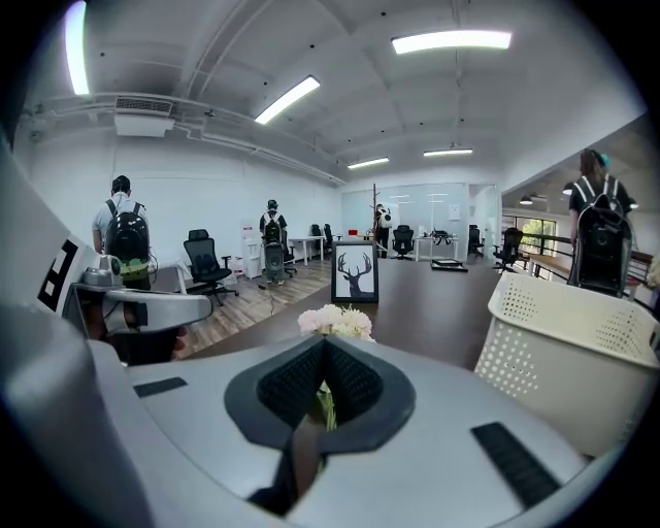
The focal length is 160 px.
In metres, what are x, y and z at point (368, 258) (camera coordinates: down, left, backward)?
(-0.007, -0.140, -0.508)

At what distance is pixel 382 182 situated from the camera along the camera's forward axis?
15.684 ft

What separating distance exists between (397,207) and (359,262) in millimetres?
4958

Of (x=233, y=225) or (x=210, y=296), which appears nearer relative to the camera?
(x=210, y=296)

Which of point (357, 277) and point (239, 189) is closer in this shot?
point (357, 277)

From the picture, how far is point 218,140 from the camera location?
7.193ft

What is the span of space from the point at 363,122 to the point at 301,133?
1.718 meters

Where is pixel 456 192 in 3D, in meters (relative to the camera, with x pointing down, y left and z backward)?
(-1.942, -3.705, -3.489)

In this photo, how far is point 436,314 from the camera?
374mm

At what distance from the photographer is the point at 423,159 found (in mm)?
3806

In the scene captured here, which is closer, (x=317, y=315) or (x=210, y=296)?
(x=317, y=315)

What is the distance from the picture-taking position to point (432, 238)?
3251 millimetres

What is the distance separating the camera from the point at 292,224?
14.482 ft

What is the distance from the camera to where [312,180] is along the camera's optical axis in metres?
4.984

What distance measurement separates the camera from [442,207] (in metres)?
3.814

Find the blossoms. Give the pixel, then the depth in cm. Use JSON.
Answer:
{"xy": [335, 322], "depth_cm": 24.6}

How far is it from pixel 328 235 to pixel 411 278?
474.3cm

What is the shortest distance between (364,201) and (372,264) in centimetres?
535.6
